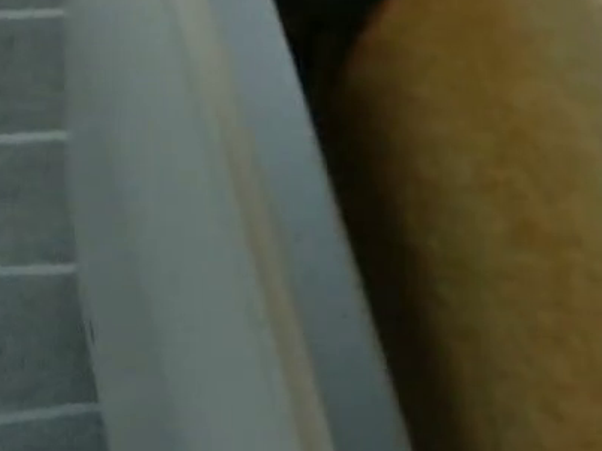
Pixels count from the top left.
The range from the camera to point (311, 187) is 0.19 metres.
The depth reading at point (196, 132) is 0.19 metres.
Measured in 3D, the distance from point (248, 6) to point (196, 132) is 0.02 metres.
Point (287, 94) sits 0.19 metres from the camera.
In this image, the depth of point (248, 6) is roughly 0.20 metres.
